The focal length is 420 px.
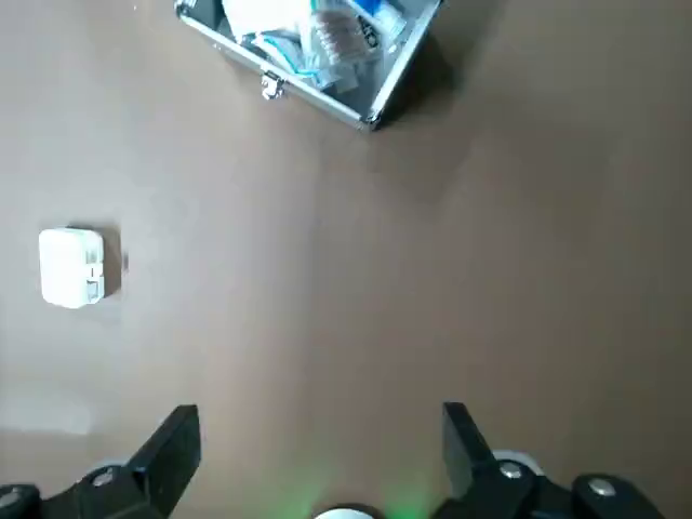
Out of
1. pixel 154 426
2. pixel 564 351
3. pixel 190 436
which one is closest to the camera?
pixel 190 436

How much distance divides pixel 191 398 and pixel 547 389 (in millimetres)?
556

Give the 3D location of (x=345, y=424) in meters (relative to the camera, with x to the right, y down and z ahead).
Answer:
(-0.003, 0.259, 0.663)

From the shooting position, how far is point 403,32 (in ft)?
1.729

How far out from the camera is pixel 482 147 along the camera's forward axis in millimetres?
571

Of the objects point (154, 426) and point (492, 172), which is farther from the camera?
point (154, 426)

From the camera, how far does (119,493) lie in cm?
9.1

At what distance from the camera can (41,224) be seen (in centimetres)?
62.3

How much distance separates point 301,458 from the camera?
68.0 cm

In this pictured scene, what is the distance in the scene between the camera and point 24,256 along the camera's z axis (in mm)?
634

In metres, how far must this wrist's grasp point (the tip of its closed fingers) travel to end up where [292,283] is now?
0.472

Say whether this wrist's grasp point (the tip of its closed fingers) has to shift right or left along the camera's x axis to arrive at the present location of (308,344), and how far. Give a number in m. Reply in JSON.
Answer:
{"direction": "left", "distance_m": 0.050}

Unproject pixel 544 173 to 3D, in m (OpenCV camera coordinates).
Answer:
(0.271, -0.121, 0.574)

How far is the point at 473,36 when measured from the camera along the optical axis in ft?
1.785

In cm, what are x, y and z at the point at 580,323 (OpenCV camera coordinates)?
(34.3, 9.2, 61.3)

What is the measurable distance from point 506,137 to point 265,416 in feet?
1.810

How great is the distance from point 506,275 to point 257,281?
1.194 feet

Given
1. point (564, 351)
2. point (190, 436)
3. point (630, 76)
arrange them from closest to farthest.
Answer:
point (190, 436) → point (630, 76) → point (564, 351)

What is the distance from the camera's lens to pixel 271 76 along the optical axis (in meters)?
0.471

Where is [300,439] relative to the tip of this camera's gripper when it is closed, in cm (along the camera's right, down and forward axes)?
(-6.8, 23.3, 51.7)

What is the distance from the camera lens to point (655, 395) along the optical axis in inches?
24.75

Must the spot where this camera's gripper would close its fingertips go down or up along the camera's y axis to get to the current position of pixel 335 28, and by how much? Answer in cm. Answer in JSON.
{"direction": "up", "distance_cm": 33.3}

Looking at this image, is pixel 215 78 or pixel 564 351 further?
pixel 564 351

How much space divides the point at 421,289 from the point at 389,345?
9.9cm

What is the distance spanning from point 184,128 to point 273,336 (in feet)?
1.078

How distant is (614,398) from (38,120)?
37.15 inches
